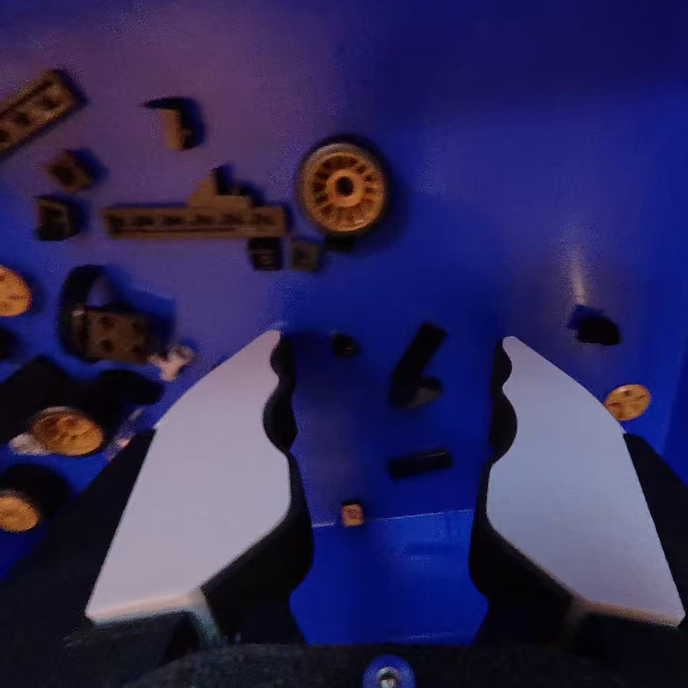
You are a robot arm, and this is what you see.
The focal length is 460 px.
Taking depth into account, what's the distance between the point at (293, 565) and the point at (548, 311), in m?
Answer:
0.107 metres
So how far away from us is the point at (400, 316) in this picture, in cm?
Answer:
14.2 centimetres
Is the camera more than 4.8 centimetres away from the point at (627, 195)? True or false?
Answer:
true
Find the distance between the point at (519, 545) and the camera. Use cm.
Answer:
6.4 centimetres
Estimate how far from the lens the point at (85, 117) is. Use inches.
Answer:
4.9 inches
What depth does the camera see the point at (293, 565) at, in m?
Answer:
0.073 metres
